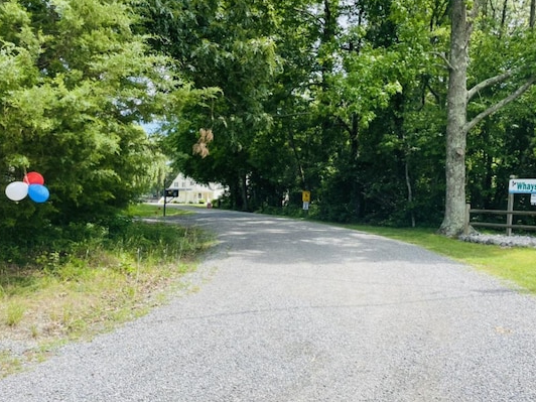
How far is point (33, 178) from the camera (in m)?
5.746
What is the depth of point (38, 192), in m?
5.664
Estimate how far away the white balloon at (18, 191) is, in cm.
554.3
